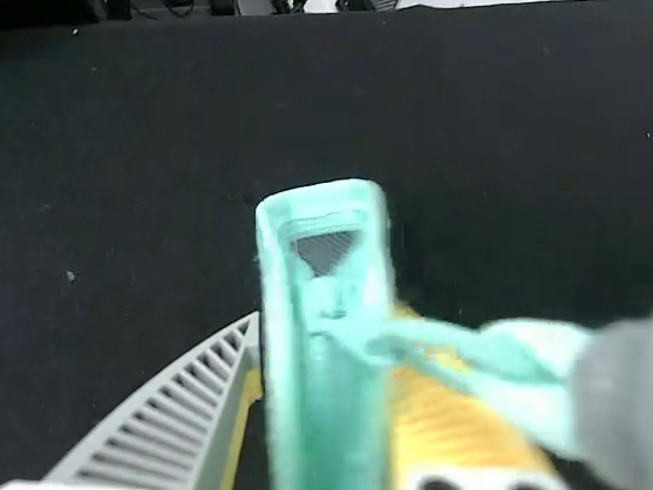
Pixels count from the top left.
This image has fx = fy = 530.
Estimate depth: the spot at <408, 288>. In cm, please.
33.4 cm
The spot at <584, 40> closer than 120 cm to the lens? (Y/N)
Y
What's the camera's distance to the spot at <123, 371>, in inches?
11.0 in
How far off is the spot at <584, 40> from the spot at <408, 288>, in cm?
31.3 cm
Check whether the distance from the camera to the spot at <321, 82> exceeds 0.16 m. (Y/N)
Y
